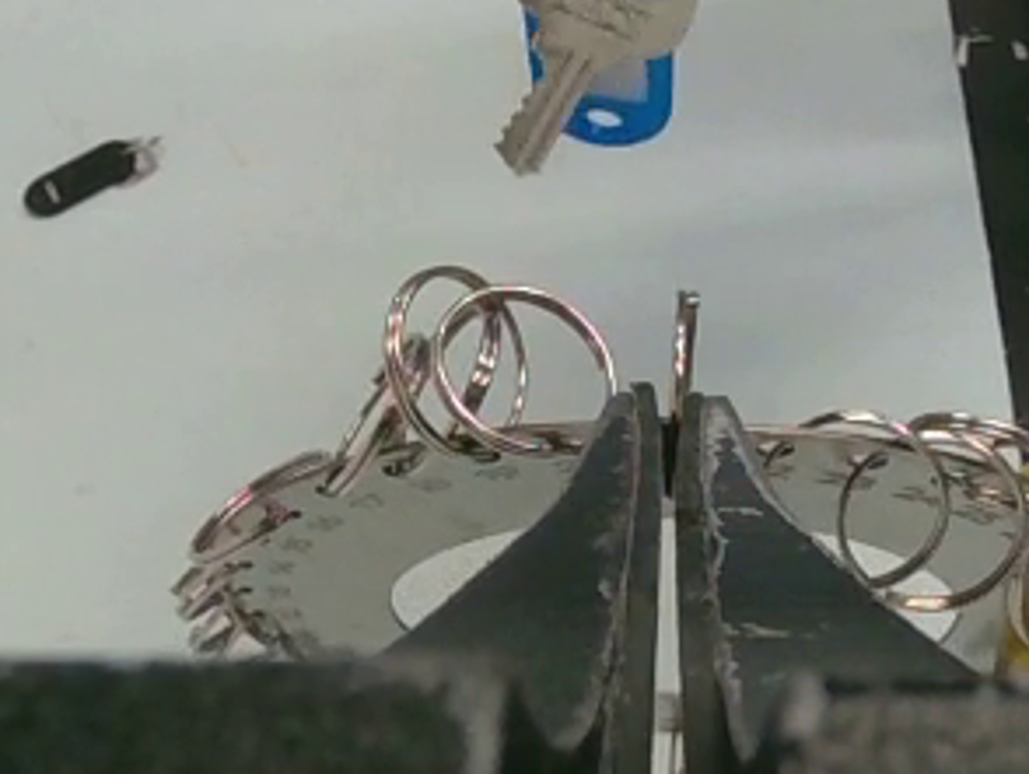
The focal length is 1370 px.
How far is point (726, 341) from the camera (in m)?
0.487
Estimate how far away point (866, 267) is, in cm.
50.3
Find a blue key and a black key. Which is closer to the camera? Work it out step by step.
Blue key: at (596, 75), depth ≈ 19.2 cm
Black key: at (89, 173), depth ≈ 56.3 cm
Compare the depths: 19.2 < 56.3
Closer: blue key
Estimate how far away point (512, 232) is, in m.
0.527
